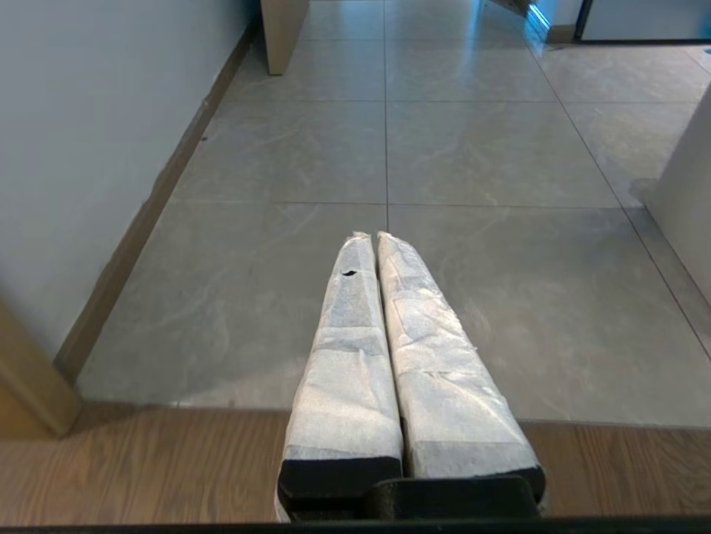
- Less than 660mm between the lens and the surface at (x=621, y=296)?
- no
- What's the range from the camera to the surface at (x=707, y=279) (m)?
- Approximately 1.052m.
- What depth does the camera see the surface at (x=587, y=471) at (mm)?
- Its depth is about 789mm.
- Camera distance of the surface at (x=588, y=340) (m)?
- The camera is 0.981m from the surface at (x=588, y=340).
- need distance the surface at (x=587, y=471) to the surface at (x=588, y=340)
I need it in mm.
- Looks like 280mm.
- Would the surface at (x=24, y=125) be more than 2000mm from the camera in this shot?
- no
